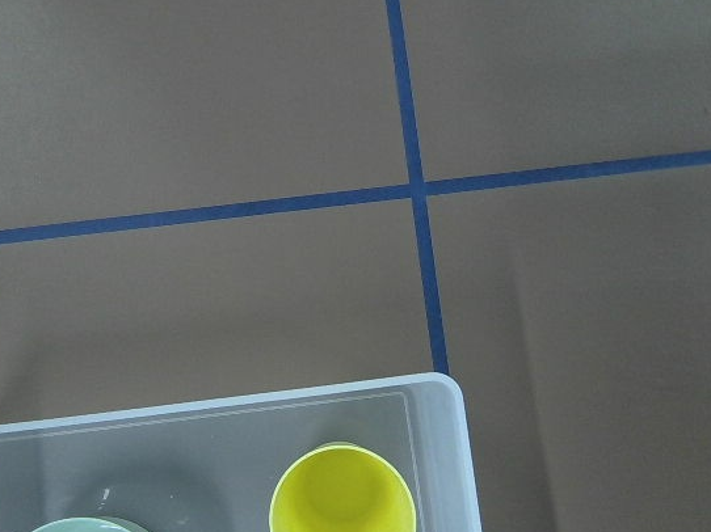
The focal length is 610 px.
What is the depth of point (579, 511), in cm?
39.8
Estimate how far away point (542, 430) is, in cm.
40.4
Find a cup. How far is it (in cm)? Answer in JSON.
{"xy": [343, 516], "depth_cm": 39.7}
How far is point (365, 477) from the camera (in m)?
0.40
